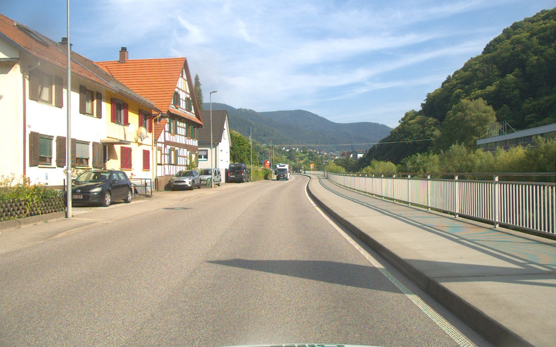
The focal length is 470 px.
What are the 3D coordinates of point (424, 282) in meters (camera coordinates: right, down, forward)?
(1.94, 1.45, 6.38)

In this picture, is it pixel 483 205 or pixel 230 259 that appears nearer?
pixel 230 259

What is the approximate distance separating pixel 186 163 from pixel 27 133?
2473 centimetres

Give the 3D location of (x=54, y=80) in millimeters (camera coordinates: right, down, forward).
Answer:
(-10049, -3787, 20591)

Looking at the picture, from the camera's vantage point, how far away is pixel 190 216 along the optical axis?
54.6ft

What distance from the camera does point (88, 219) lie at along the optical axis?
48.4ft

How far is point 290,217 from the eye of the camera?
53.6 feet

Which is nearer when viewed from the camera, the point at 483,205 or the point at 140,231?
the point at 483,205

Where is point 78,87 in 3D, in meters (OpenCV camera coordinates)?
(-9.92, -3.86, 22.70)

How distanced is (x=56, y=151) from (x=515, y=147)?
6493 cm

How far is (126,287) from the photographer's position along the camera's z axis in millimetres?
6209

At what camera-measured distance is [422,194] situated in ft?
53.2

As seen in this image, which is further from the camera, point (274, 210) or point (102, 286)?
point (274, 210)

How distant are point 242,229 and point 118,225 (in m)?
3.71

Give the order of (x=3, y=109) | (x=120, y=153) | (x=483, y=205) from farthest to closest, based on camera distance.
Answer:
(x=120, y=153) > (x=3, y=109) > (x=483, y=205)

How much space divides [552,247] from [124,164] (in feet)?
80.8

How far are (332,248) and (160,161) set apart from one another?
2962cm

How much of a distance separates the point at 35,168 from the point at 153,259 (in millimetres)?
13362

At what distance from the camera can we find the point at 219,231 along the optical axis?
1236 cm

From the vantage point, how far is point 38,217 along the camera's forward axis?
12914 millimetres

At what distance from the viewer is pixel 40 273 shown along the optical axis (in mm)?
7071

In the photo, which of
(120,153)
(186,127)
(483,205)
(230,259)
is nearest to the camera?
(230,259)

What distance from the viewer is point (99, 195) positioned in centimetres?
1863
